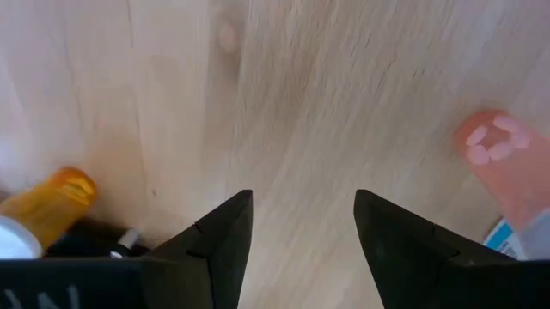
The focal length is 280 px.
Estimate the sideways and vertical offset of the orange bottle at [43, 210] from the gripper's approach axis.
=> The sideways and vertical offset from the gripper's axis to the orange bottle at [43, 210] is 7.1 inches to the left and 1.9 inches down.
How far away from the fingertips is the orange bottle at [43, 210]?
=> The Euclidean distance from the gripper fingertips to the orange bottle at [43, 210] is 7.9 inches.
